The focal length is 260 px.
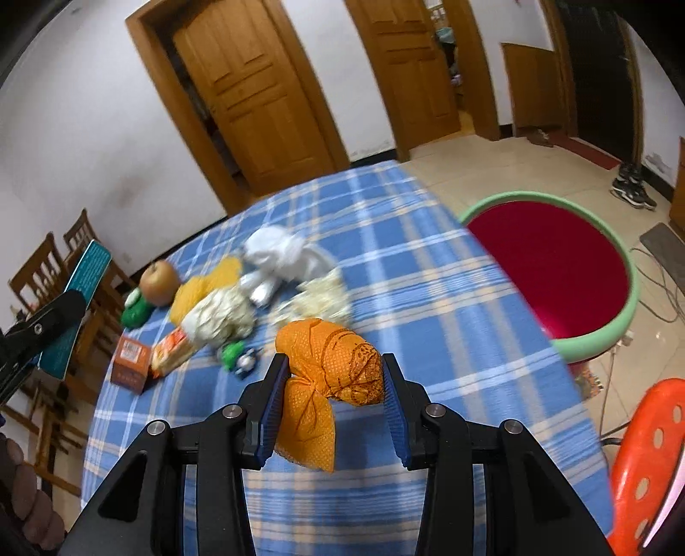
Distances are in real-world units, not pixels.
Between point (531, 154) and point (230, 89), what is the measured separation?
231.7cm

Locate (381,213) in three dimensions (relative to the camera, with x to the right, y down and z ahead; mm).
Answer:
(55, -98, 313)

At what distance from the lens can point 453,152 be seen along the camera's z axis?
164.9 centimetres

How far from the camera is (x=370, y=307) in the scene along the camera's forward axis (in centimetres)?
22.0

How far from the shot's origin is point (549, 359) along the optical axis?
0.434 feet

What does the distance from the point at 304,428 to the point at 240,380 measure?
0.14 meters

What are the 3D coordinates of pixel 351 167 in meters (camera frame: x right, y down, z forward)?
(0.104, -0.894, 1.745)

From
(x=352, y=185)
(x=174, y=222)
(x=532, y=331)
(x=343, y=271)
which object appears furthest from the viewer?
(x=174, y=222)

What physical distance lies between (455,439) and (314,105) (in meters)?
1.93

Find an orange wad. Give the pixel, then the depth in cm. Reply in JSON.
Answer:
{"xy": [330, 364], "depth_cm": 10.7}

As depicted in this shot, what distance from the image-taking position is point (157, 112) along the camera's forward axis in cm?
115.1

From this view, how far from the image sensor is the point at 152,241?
1.82 m

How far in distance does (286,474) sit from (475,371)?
0.14 meters

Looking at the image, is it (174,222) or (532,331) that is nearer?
(532,331)

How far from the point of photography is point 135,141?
48.68 inches

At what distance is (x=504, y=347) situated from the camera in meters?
0.15

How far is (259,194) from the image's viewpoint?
2163mm

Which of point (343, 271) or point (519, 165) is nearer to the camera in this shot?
point (343, 271)
